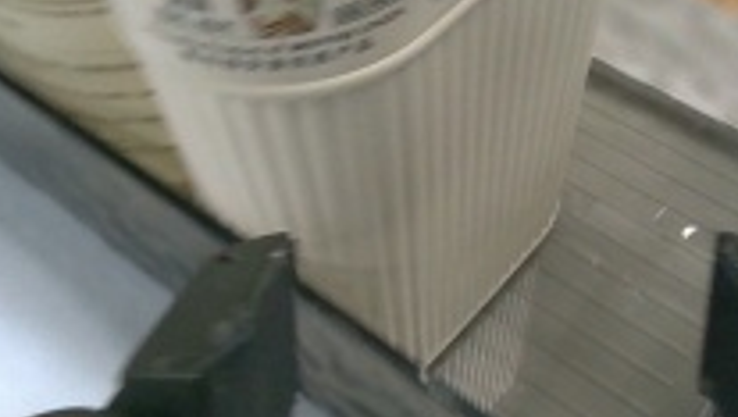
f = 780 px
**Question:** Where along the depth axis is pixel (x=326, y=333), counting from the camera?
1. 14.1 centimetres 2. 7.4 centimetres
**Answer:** 1

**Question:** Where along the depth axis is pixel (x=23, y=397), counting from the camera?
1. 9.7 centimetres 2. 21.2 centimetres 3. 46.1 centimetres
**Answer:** 2

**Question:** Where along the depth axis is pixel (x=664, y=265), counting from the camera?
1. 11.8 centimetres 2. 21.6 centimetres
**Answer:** 2

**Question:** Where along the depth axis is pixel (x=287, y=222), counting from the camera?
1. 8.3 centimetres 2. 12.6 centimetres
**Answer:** 2

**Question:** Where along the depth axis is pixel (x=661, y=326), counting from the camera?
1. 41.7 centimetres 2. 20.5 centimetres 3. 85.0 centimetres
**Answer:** 2

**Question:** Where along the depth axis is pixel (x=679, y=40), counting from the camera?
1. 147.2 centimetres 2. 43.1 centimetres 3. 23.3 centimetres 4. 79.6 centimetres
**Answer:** 3

